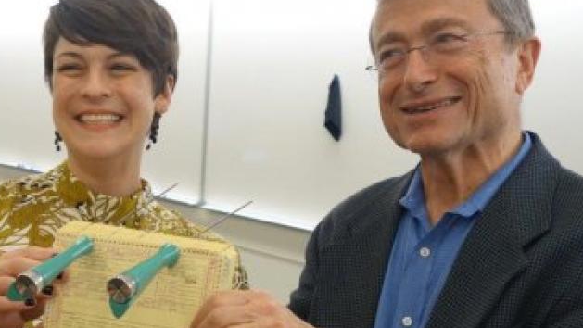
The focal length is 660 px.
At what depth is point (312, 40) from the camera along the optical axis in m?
2.75

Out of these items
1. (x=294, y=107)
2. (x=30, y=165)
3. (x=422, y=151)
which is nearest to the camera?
(x=422, y=151)

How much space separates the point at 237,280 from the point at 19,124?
364cm

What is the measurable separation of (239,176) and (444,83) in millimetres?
2101

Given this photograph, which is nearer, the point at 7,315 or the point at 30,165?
the point at 7,315

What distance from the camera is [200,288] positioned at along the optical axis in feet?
2.61

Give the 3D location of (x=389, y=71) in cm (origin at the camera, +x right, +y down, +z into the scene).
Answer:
(16, -15, 109)

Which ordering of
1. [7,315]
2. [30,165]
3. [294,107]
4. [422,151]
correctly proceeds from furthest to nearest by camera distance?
[30,165] > [294,107] > [422,151] > [7,315]

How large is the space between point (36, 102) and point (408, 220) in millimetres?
3438

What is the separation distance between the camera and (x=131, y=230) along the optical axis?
868 mm

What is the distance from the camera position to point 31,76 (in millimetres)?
4072

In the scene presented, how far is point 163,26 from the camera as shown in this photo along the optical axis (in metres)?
1.18

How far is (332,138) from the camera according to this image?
272 centimetres

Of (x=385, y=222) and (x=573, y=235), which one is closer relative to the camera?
(x=573, y=235)

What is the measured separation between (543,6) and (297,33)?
3.40 ft

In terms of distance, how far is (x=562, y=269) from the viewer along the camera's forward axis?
0.88 metres

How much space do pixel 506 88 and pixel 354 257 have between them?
0.38m

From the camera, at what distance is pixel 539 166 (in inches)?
39.7

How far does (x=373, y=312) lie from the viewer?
3.44ft

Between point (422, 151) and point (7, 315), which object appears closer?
point (7, 315)

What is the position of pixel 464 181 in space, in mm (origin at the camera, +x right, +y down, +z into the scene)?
(284, 28, 1072)

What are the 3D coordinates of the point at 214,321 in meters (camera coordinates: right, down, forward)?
(-0.09, 0.18, 0.74)

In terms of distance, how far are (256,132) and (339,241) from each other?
1845mm
